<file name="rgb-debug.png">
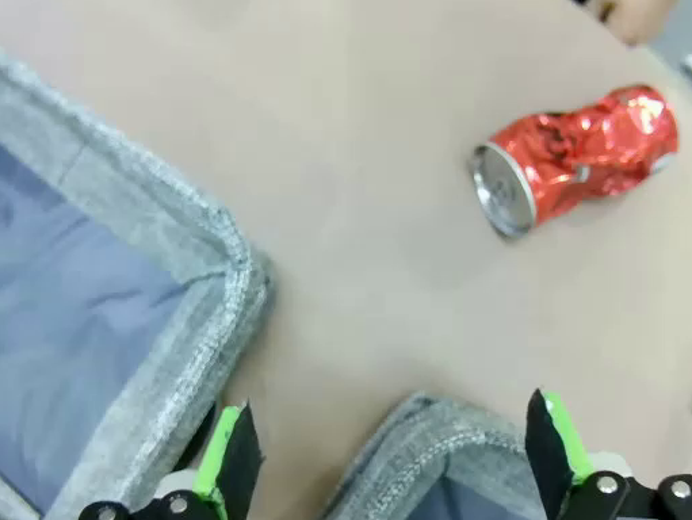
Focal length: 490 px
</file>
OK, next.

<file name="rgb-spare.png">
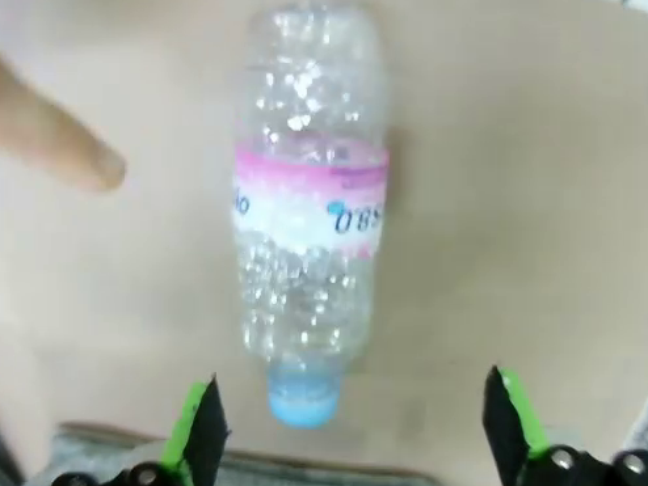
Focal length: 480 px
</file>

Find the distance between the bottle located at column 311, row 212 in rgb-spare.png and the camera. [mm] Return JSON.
{"estimate_mm": 157}
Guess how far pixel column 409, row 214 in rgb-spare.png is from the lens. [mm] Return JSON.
{"estimate_mm": 203}
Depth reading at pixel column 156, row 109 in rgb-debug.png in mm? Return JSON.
{"estimate_mm": 260}
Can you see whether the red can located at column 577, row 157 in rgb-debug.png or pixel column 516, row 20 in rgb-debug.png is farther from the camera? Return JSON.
{"estimate": "pixel column 516, row 20 in rgb-debug.png"}
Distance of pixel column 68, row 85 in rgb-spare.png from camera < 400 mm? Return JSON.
{"estimate": true}
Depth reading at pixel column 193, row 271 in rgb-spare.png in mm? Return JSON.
{"estimate_mm": 226}
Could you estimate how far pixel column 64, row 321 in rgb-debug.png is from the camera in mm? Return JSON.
{"estimate_mm": 231}
